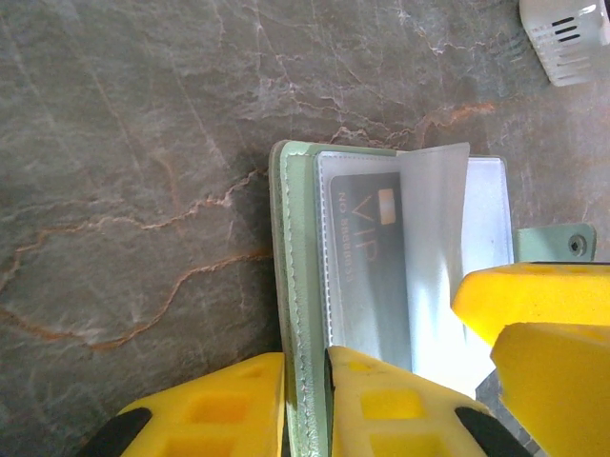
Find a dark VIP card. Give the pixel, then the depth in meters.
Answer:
[368, 258], 0.109 meters

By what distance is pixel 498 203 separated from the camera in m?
0.173

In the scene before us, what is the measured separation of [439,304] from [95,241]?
0.111 metres

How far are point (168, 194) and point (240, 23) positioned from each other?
0.048 meters

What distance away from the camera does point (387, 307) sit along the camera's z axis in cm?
11.5

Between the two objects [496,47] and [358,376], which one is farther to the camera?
[496,47]

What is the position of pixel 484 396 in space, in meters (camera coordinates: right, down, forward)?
(0.092, 0.083, 0.185)

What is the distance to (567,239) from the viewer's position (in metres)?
0.175

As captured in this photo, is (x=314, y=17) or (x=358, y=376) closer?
(x=358, y=376)

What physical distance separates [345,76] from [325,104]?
0.048 ft

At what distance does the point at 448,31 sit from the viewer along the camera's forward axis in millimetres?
169

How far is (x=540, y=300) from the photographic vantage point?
120 mm

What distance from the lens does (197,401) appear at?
71 millimetres

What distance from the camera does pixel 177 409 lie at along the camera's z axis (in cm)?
6.6

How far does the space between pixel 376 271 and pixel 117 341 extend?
7.0cm

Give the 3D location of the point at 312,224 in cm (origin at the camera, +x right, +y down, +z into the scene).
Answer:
(0.3, -0.1, 9.5)

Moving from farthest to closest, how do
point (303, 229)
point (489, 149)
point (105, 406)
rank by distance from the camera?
point (489, 149) → point (303, 229) → point (105, 406)

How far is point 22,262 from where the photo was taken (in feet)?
0.209
